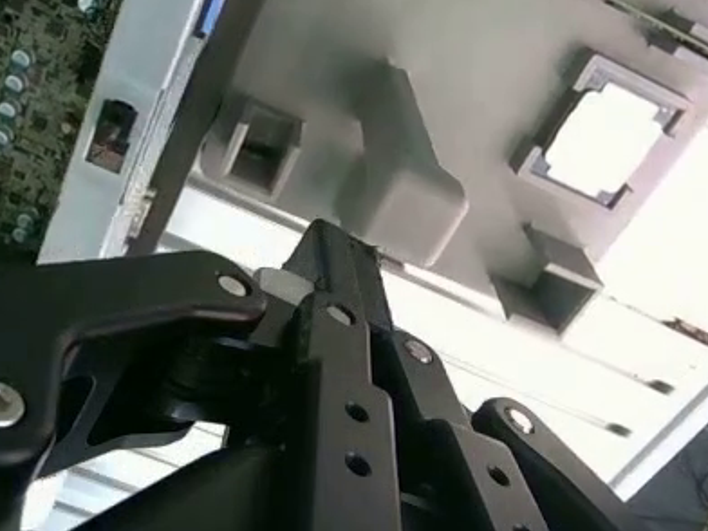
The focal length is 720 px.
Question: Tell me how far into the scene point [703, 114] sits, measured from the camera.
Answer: approx. 36.2 cm

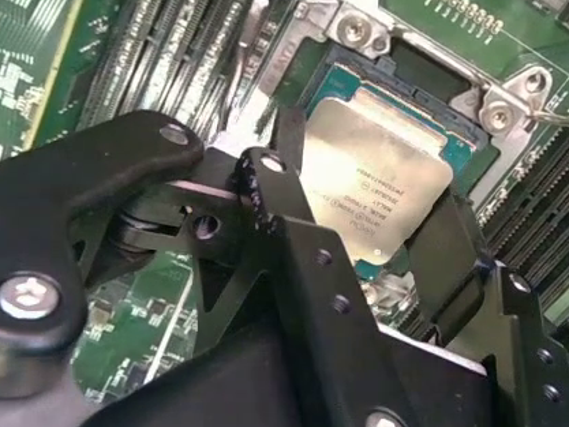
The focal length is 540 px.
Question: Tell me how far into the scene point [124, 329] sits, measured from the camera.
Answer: approx. 19.9 cm

